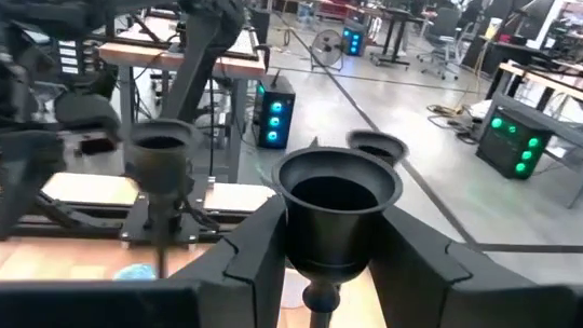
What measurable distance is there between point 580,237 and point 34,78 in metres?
3.061

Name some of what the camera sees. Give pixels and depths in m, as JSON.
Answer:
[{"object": "little round cup", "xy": [340, 192], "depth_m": 0.113}]

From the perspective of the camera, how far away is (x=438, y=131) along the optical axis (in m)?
3.680

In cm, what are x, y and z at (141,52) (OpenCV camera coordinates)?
(-68.8, -51.6, 159.7)

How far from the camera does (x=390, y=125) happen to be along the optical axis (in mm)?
3635

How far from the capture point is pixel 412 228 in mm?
81

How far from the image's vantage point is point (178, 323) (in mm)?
36

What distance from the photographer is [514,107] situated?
2997mm

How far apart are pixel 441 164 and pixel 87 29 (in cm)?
305.3

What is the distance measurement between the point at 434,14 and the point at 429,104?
1638 mm

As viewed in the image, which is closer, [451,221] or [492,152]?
[451,221]

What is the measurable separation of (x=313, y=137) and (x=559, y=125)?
1984 millimetres

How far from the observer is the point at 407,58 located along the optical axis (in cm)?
568.6

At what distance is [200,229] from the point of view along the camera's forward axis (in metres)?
0.613

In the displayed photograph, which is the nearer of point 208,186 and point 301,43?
point 208,186

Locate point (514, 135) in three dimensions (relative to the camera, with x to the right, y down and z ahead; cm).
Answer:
(187.5, -24.2, 288.7)

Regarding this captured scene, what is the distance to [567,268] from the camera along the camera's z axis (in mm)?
2050

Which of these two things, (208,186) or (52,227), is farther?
(208,186)
